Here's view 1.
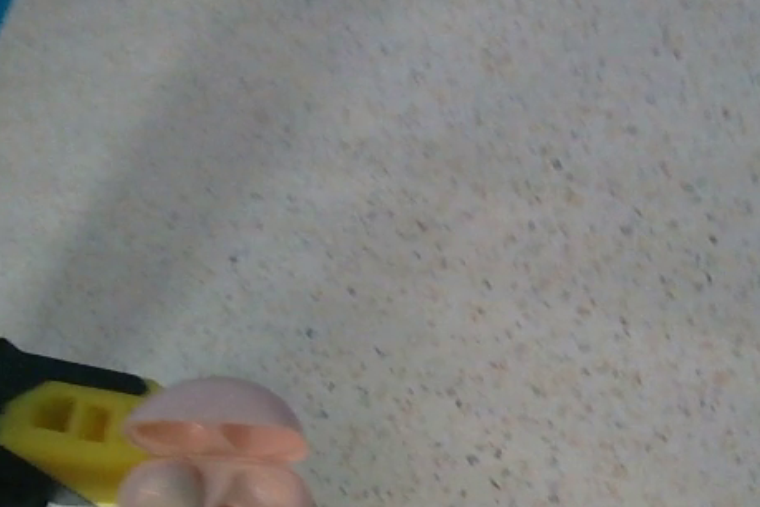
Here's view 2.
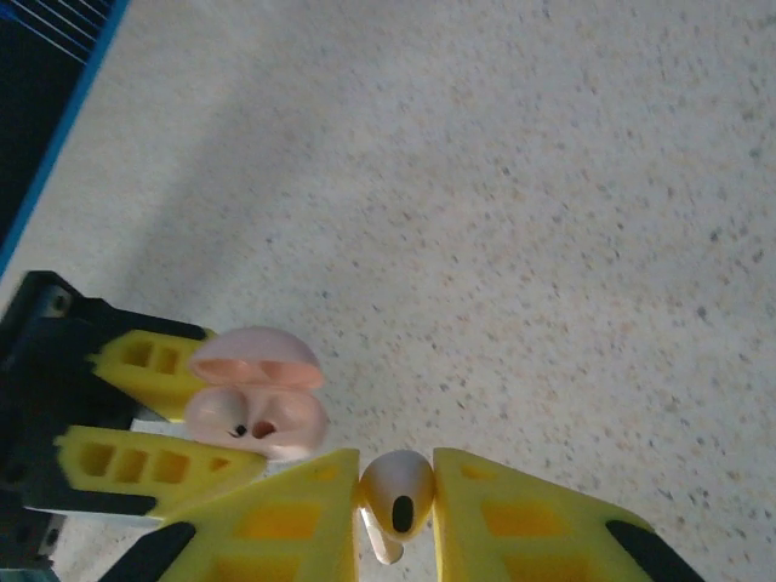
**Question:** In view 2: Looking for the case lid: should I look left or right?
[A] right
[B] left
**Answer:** B

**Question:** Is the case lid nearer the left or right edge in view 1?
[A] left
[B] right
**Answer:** A

